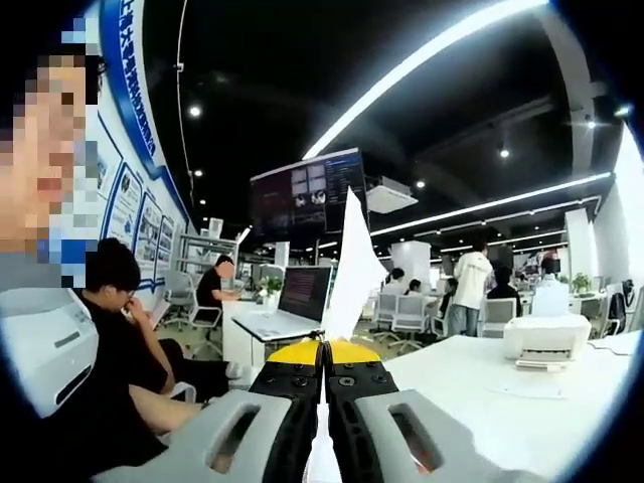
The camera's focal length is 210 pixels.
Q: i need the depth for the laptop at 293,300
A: That's 926 mm.
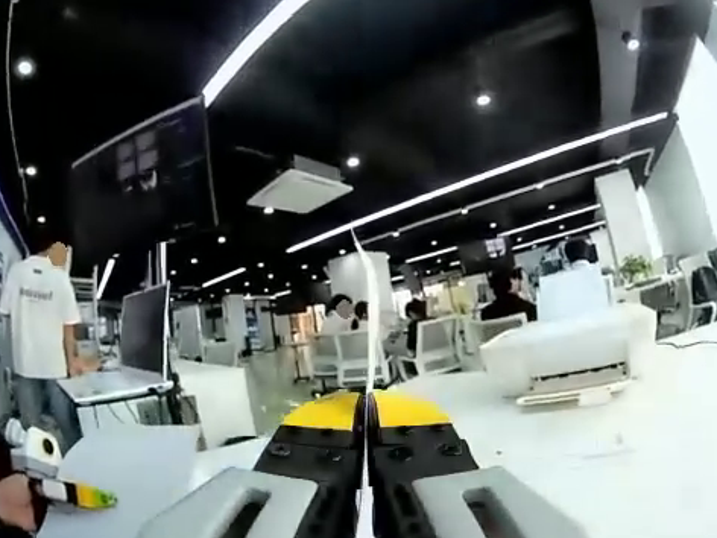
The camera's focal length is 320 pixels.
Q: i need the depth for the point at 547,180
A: That's 4511 mm.
